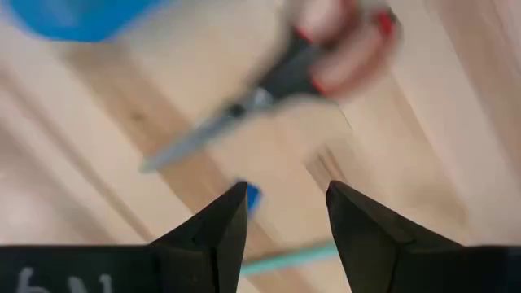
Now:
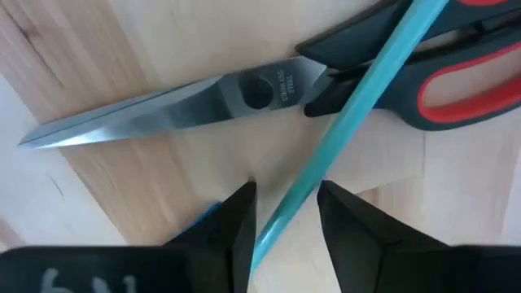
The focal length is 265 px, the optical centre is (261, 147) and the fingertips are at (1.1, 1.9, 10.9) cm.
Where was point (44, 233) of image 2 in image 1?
[152, 217]
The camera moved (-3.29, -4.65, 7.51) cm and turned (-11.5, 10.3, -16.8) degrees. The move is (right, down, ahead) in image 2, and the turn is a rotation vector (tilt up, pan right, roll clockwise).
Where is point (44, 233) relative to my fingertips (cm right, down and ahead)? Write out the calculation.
In image 1: (152, 217)
Lens distortion: small
With the camera's turn undone = (152, 217) rotated by (11.5, -10.3, 16.8) degrees = (85, 123)
Disparity in y = 123 − 233 = -110 px
Pixels from centre = 123 − 147 = -24 px
Depth = (focal length × move down − pixels from centre × move ahead) / disparity = (265 × (-4.65) − (-24) × 7.51) / (-110) = (-1232.25 − (-180.24)) / (-110) = -1052.01 / (-110) = 9.6 cm
Right of the camera = (x − centre x) × depth / focal length = (44 − 261) × 9.6 / 265 = -7.9 cm
Down from the camera = (y − centre y) × depth / focal length = (233 − 147) × 9.6 / 265 = 3.1 cm
Offset = (right, down, depth) − fingertips = (-7.9, 3.1, 9.6) − (1.1, 1.9, 10.9) = (-9.0, 1.2, -1.3) cm
If I closed now, would that point be between the fingertips? no
